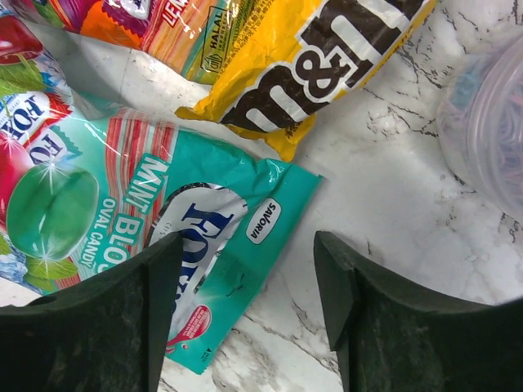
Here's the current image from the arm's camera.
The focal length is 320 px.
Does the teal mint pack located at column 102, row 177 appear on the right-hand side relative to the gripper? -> no
